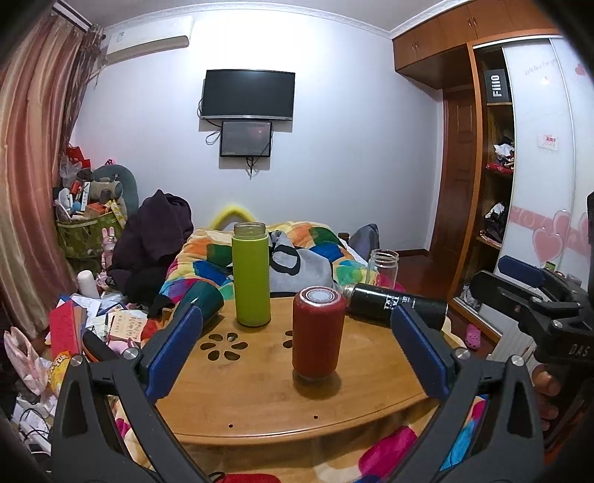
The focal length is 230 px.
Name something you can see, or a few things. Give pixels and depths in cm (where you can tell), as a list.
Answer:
- wooden table [260, 401]: 23.3 cm
- dark teal cup [202, 301]: 36.6 cm
- green bottle [251, 274]: 37.3 cm
- red cup [318, 332]: 23.8 cm
- clear glass jar [382, 268]

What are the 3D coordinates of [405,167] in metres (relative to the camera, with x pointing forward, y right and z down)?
(2.153, 1.151, -0.781)

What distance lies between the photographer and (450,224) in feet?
6.924

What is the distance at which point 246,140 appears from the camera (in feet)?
5.468

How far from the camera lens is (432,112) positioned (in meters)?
2.026

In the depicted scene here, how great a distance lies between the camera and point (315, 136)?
184.8cm

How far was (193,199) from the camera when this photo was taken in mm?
1770

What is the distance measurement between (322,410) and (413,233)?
260.3cm

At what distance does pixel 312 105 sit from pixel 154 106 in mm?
1390

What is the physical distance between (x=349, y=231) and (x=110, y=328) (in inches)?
81.95

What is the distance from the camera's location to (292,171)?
6.251 feet

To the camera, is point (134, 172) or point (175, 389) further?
point (134, 172)

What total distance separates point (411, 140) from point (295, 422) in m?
2.589

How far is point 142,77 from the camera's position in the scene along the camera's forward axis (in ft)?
4.157

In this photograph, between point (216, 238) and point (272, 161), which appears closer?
point (216, 238)

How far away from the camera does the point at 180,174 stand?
167.6cm

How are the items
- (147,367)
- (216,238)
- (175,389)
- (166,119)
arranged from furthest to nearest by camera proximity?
(166,119) > (216,238) > (175,389) > (147,367)

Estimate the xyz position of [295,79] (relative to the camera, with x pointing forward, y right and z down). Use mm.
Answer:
(1630, -16, -1400)
